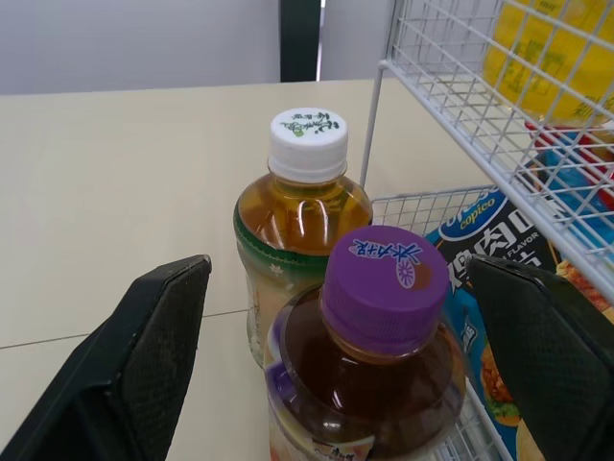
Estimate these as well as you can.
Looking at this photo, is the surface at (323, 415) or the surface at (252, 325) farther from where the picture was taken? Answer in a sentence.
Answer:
Comparing the surface at (252, 325) and the surface at (323, 415), the more distant object is the surface at (252, 325).
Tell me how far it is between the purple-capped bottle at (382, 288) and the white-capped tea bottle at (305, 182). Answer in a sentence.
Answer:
The purple-capped bottle at (382, 288) and the white-capped tea bottle at (305, 182) are 0.072 m apart.
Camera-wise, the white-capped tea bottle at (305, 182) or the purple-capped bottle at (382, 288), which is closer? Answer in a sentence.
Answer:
When the white-capped tea bottle at (305, 182) and the purple-capped bottle at (382, 288) are compared by distance to the camera, the closer is the purple-capped bottle.
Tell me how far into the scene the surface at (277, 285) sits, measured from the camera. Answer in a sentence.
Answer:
The depth of the surface at (277, 285) is 0.159 m.
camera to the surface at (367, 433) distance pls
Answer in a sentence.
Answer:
The surface at (367, 433) lies at roughly 0.091 m from the camera.
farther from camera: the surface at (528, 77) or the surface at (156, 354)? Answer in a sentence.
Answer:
In this photo, of the surface at (528, 77) and the surface at (156, 354), the more distant one is the surface at (528, 77).
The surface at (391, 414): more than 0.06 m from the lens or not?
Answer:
Yes.
